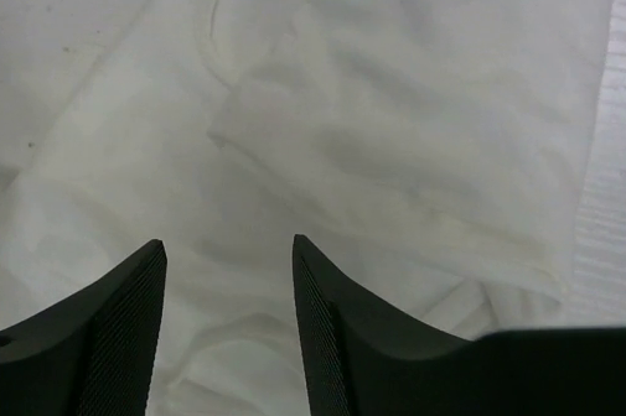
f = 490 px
the undershirt near (415, 108) fingertip range - 0.079 m.
